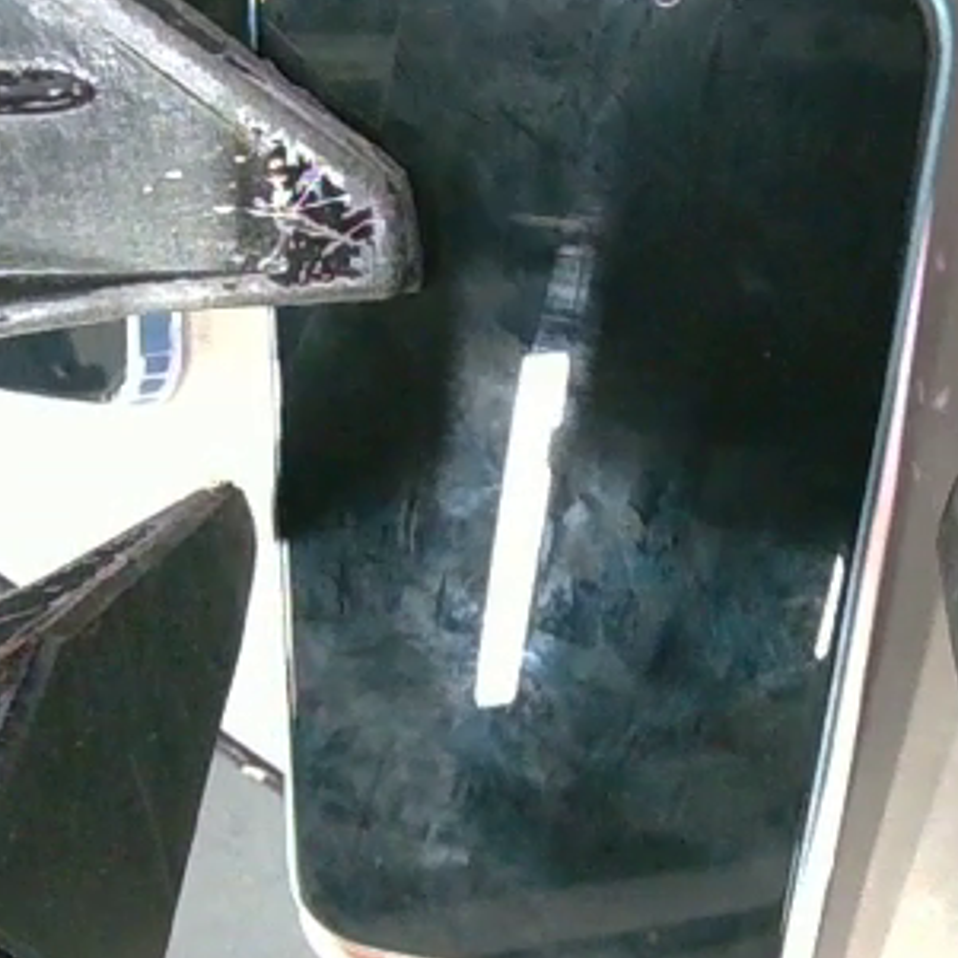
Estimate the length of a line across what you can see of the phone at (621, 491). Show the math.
Real size ≈ 7.1 cm
Edges: (284, 460), (886, 517)
Apparent size = √((886 − 284)² + (517 − 460)²) = 605 px
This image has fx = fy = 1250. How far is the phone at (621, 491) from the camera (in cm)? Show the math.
Distance = focal length × real size ÷ apparent size = 1250 × 7.1 ÷ 605 = 14.7 cm
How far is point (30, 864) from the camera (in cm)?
9.2
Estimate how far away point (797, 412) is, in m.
0.131
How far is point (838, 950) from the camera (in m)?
0.174
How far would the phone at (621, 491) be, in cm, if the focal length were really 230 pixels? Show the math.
Distance = focal length × real size ÷ apparent size = 230 × 7.1 ÷ 605 = 2.7 cm
